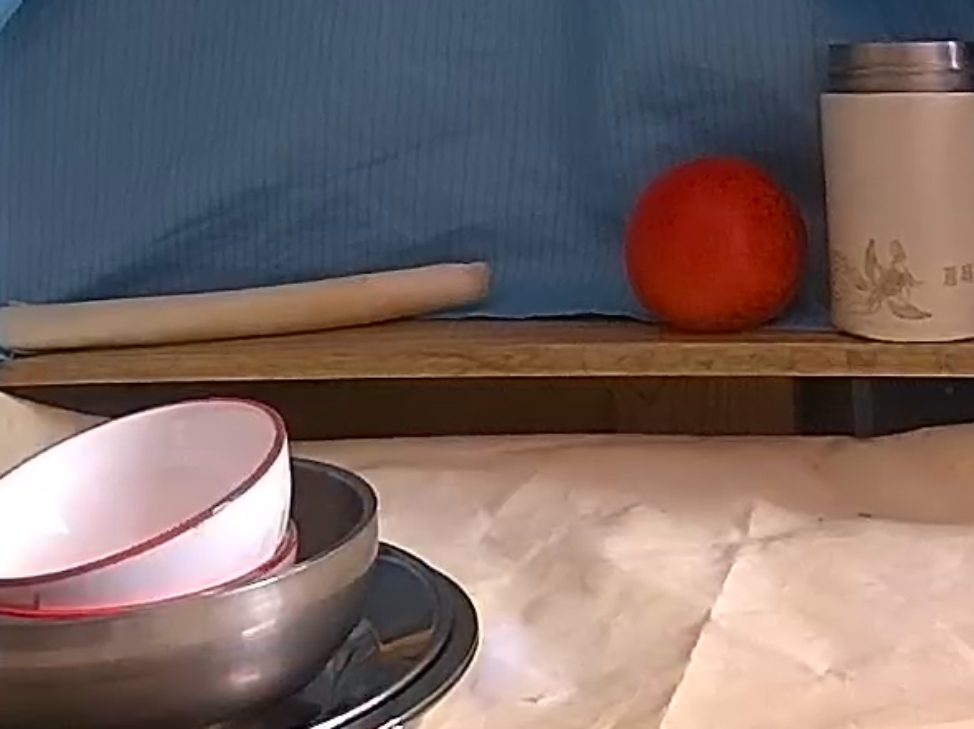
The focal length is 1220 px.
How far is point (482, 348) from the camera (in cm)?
47.4
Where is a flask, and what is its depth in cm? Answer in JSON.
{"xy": [913, 193], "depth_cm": 39.8}
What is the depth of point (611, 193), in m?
0.517
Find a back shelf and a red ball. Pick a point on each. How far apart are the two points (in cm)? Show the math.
Back shelf: at (707, 350), depth ≈ 44.5 cm
Red ball: at (715, 243), depth ≈ 44.0 cm
Difference across the image ≈ 4.0 cm
Depth difference = 44.5 - 44.0 = 0.5 cm
Straight-line distance = √(difference across the image² + depth difference²) = √(4.0² + 0.5²) = 4.0 cm
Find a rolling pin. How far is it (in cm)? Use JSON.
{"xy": [245, 309], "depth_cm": 52.8}
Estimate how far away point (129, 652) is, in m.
0.244
